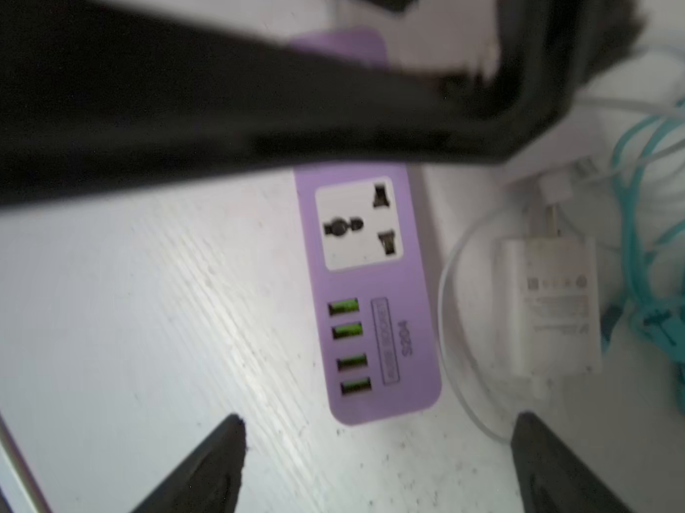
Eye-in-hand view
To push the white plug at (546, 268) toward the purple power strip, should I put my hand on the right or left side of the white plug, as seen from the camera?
Right.

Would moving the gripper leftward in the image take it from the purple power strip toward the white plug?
No.

